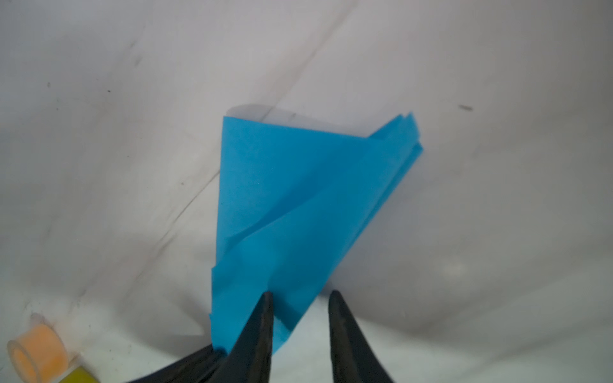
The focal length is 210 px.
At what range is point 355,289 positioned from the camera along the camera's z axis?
0.304ft

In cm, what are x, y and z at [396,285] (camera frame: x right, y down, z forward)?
(3.9, 4.0, 8.7)

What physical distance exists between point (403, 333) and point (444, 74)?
0.309 ft

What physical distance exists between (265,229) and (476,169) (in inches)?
3.26

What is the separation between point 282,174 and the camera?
0.300 ft

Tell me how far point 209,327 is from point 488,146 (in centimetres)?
15.9

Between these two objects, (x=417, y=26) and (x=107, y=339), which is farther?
(x=107, y=339)

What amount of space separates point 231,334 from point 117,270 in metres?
0.095

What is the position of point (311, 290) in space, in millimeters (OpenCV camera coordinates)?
(5, 46, 96)

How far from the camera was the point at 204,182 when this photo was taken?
0.107 m

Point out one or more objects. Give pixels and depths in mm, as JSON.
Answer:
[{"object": "paper", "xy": [298, 205], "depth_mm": 91}]

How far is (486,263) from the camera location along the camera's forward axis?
75 millimetres

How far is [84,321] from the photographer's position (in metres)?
0.176

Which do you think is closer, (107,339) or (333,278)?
(333,278)

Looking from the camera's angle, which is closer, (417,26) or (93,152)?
(417,26)

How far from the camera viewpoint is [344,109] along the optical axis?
3.14 inches

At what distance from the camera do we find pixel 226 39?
0.089 metres

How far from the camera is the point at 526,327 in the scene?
0.244 ft
